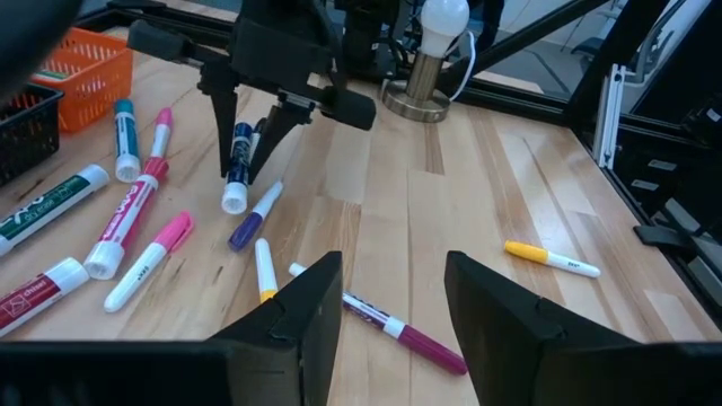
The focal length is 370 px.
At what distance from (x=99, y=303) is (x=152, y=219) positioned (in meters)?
0.077

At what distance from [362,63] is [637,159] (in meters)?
0.480

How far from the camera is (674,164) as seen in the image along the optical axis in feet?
1.975

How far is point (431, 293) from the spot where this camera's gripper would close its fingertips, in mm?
181

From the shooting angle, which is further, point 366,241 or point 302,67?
point 366,241

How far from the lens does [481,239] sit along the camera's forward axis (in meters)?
0.337

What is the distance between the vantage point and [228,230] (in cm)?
28.6

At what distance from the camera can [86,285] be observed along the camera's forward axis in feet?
0.750

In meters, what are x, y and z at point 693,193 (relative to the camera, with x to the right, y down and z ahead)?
(1.895, -0.075, 2.074)

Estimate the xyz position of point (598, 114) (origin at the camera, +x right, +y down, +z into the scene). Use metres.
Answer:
(0.343, -0.134, 0.528)

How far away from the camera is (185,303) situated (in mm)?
233

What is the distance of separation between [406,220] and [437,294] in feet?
0.268

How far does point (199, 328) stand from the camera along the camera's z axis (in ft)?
0.731

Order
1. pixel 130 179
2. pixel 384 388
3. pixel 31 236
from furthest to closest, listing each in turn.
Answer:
pixel 130 179, pixel 31 236, pixel 384 388

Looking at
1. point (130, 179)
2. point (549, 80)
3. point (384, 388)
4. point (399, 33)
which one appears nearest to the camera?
point (384, 388)

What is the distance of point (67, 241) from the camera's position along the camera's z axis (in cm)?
24.9

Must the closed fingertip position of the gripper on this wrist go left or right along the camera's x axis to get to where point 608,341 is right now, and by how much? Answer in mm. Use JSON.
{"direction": "right", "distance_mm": 30}

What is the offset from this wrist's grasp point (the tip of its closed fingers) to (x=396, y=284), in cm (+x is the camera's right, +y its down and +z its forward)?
(1.5, 4.1, 17.0)

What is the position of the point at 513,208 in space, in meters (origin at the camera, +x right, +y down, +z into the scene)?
(0.160, 0.002, 0.386)

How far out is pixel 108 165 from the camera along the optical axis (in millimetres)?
314

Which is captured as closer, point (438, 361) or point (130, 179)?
point (438, 361)

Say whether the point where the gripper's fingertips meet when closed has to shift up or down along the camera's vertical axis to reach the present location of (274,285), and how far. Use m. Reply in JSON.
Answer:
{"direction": "down", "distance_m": 0.034}

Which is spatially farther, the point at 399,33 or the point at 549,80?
the point at 549,80

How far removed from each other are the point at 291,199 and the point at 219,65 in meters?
0.122

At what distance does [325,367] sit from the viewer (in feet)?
0.262

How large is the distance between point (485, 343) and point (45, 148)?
0.366m

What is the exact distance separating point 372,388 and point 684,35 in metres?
3.141
